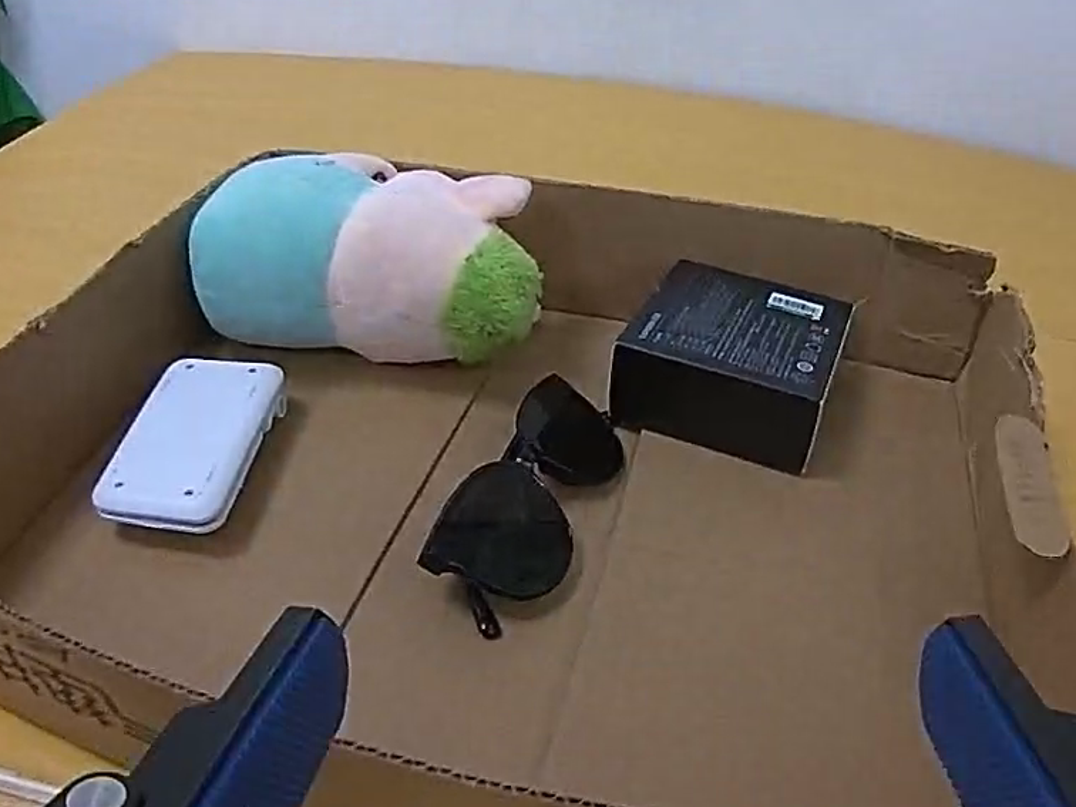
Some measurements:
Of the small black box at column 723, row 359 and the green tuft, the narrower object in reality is the green tuft.
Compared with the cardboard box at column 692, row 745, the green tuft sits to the left in the photo.
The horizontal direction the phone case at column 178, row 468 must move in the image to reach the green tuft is right.
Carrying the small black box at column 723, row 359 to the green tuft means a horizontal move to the left in the frame.
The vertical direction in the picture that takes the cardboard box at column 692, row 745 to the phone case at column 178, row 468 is up.
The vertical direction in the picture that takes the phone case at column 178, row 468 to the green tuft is up.
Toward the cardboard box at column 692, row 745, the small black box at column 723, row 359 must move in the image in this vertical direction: down.
